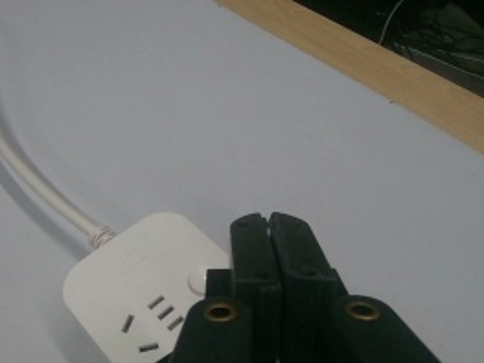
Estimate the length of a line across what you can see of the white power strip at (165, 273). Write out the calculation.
Real size ≈ 6.4 cm
Endpoints: (91, 334), (207, 240)
Size in pixels = √((207 - 91)² + (334 - 240)²) = 149 px
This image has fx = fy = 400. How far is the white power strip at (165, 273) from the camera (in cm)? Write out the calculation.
Depth = focal length · real size / size in pixels = 400 · 6.4 / 149 = 17.2 cm
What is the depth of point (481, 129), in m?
0.308
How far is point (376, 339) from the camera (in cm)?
6.3
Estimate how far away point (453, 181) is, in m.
0.261
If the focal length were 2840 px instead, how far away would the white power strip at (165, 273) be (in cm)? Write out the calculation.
Depth = focal length · real size / size in pixels = 2840 · 6.4 / 149 = 122.0 cm
